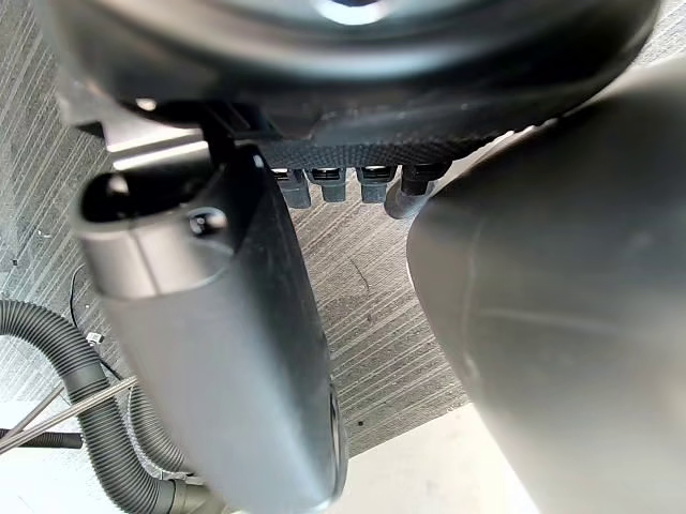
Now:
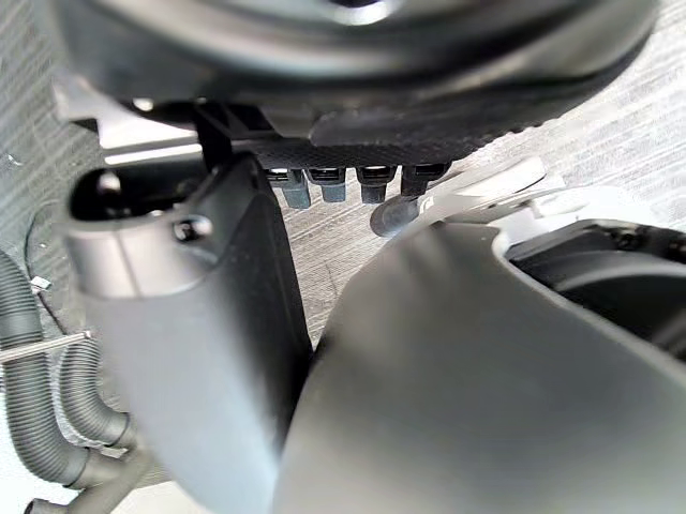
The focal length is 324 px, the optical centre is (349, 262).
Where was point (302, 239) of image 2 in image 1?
[323, 241]
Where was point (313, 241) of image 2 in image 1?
[333, 240]
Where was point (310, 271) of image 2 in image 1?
[337, 270]
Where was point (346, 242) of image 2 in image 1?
[366, 233]
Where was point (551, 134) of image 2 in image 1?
hidden
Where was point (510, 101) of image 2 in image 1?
on the gripper
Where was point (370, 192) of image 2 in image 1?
on the gripper
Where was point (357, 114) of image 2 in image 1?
on the gripper
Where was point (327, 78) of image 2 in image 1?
on the gripper
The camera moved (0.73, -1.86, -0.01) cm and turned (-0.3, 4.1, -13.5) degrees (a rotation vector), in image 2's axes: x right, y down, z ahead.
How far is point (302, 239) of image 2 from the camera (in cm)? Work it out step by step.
Match in image 1: (323, 241)
Lens distortion: small
Corrected for the turn = (323, 241) rotated by (0.3, -4.1, 13.5) degrees = (306, 231)
Disparity in y = 231 - 239 = -8 px, too small to triangulate
Depth by eye ≈ 72.6 cm
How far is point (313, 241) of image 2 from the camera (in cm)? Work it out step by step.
Match in image 1: (333, 240)
Lens distortion: small
Corrected for the turn = (333, 240) rotated by (0.3, -4.1, 13.5) degrees = (316, 232)
Disparity in y = 232 - 241 = -9 px, too small to triangulate
Depth by eye ≈ 72.2 cm
